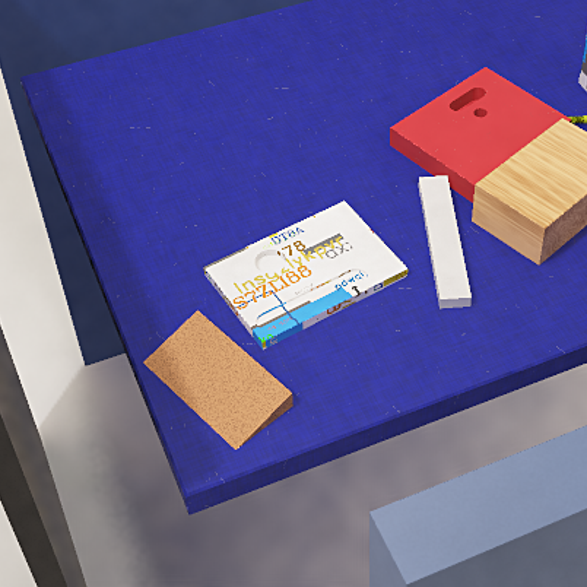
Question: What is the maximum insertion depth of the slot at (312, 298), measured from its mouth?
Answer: About 0.3 centimetres.

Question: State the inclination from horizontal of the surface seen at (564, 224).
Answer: About 89 degrees.

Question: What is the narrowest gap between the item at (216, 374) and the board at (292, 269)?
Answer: About 2.0 centimetres.

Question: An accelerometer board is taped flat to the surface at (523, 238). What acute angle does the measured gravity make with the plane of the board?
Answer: About 0 degrees.

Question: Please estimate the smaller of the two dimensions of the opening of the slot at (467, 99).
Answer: About 1.6 centimetres.

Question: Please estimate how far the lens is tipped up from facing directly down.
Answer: About 41 degrees.

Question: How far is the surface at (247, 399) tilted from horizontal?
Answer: About 16 degrees.

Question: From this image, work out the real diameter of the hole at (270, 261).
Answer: About 2.8 centimetres.

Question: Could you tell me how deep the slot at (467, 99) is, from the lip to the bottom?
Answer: About 1.7 centimetres.

